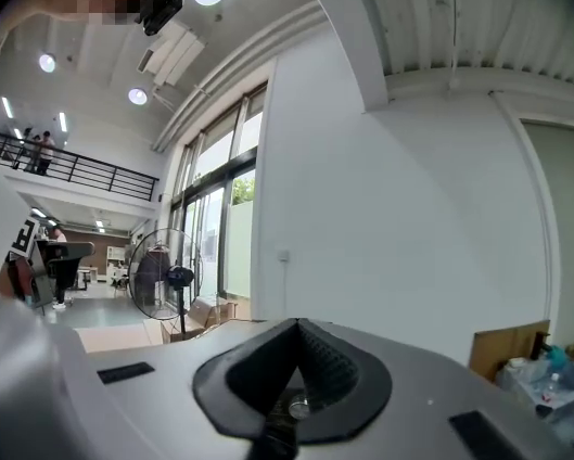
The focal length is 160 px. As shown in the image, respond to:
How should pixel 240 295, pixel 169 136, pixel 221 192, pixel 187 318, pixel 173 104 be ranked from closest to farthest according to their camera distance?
pixel 187 318, pixel 240 295, pixel 221 192, pixel 173 104, pixel 169 136

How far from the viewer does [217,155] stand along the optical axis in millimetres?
2975

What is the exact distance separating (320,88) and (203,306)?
2.705 metres

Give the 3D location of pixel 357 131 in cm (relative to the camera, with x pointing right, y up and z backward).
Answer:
(54.9, 78.9, -112.5)

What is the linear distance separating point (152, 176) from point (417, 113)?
20.191 feet

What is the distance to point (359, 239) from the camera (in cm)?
101.7

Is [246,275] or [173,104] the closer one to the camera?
[246,275]

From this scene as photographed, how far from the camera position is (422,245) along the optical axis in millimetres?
788

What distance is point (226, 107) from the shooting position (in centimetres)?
315.1

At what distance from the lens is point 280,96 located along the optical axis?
1.744 metres

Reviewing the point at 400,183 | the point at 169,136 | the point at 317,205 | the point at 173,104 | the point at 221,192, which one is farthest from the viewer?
the point at 169,136

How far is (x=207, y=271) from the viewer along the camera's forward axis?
2515 mm

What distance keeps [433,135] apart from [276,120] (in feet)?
5.089

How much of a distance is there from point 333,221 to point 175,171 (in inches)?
185.67

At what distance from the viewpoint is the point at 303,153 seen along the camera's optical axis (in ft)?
4.552

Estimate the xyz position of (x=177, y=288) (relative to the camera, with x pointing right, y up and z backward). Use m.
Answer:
(-0.894, -0.461, -1.154)

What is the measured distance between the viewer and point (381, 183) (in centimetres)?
98.3

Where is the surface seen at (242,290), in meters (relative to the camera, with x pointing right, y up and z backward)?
(-0.586, -0.781, -2.023)

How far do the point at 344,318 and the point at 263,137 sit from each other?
194.8 cm

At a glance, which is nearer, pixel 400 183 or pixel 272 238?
pixel 400 183

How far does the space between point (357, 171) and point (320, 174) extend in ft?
0.966

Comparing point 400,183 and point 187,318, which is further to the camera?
point 187,318

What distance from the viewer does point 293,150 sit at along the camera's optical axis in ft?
4.782
